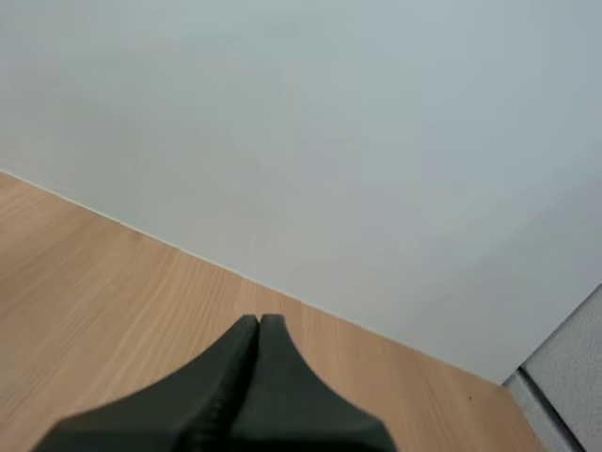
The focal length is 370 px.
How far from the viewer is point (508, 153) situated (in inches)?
15.15

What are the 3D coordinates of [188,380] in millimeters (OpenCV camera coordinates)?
(-22, 28, 68)

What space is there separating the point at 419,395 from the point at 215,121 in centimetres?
37.4

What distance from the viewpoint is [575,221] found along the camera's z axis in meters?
0.418

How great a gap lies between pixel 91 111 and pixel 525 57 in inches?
16.99

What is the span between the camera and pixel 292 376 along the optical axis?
0.248ft

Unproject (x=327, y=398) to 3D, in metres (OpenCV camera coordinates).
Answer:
(0.004, 0.030, 0.065)

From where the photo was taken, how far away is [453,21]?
334 millimetres

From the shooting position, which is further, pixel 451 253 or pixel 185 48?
pixel 451 253

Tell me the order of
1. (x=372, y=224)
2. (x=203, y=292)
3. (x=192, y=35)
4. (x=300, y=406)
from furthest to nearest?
(x=372, y=224) > (x=203, y=292) > (x=192, y=35) > (x=300, y=406)

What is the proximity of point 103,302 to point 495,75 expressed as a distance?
42.1cm

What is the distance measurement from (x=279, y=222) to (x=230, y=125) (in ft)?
0.387

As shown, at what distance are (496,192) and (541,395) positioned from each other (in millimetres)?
290

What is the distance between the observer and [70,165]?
0.391m

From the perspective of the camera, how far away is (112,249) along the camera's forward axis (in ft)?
1.234

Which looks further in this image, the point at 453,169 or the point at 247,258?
the point at 247,258

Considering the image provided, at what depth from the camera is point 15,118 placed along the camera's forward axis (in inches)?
14.57

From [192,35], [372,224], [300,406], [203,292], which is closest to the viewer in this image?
[300,406]

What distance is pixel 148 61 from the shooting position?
1.139ft

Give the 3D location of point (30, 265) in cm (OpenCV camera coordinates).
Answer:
(-23.4, 3.0, 30.9)

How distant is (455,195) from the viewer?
0.403 m

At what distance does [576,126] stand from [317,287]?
329 mm

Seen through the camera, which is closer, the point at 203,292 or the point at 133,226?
the point at 203,292
